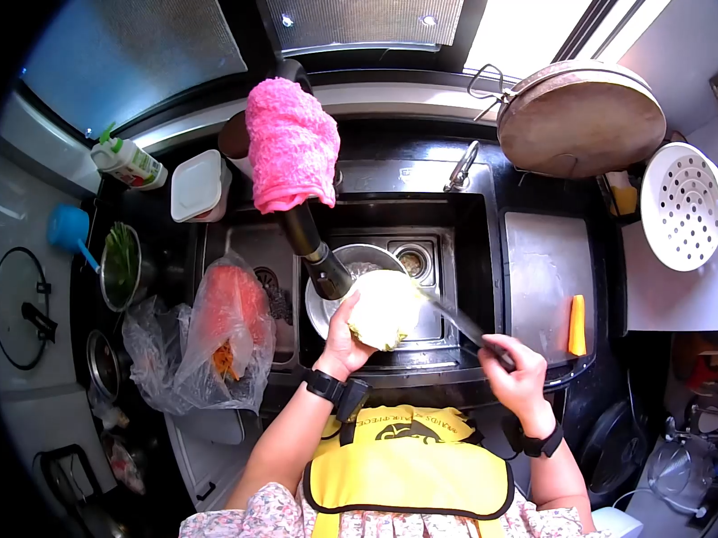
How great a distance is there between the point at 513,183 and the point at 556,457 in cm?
53.1

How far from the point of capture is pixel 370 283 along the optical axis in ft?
1.473

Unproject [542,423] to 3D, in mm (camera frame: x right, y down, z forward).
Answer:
(234, 209, 262)

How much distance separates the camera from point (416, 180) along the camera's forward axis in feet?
1.732

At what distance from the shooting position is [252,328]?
1.611 feet

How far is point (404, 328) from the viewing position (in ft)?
1.407

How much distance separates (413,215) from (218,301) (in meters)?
0.593

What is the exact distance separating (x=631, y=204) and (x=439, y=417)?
666 millimetres

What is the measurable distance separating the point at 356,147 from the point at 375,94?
0.400 feet

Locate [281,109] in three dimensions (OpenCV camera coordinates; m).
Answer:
(-0.055, -0.106, 0.158)

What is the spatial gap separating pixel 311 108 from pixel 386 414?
1.416 ft

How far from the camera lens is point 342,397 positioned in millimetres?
373

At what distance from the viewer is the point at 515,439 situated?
11.81 inches

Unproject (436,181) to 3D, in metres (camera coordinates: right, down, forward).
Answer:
(0.151, -0.177, 0.519)

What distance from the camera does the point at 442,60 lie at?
0.413 meters

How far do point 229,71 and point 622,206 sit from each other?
2.946ft

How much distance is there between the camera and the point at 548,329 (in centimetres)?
45.7

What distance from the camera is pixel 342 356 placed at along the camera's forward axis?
0.398 meters
